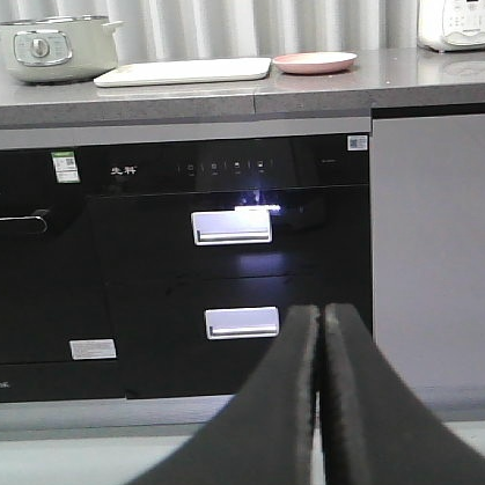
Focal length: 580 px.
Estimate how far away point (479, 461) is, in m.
0.066
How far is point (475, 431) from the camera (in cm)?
137.0
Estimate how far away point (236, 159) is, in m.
1.153
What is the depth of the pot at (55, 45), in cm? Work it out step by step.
True size: about 13.1 cm
Edge pixels: (54, 18), (58, 80)
Size in the image = sqrt((58 - 54)^2 + (80 - 18)^2) = 62 px
Distance from the camera = focal length * true size / size in the image = 580 * 13.1 / 62 = 122.5 cm
